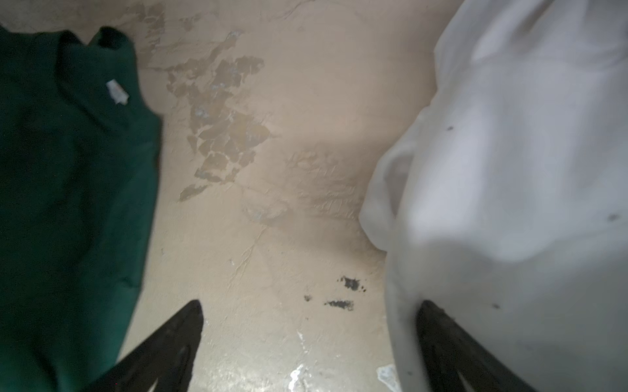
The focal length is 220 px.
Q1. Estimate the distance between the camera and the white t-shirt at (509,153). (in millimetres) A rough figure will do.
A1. 96 millimeters.

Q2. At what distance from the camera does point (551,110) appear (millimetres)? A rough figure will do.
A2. 93 millimeters.

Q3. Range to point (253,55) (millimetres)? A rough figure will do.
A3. 258 millimeters.

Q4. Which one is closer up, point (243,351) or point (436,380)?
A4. Point (436,380).

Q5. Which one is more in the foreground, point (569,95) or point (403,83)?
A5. Point (569,95).

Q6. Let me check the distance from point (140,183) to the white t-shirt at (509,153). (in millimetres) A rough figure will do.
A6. 311 millimeters.

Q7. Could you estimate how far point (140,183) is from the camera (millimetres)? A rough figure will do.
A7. 244 millimeters.

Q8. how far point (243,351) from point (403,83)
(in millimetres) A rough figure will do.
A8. 271 millimeters.

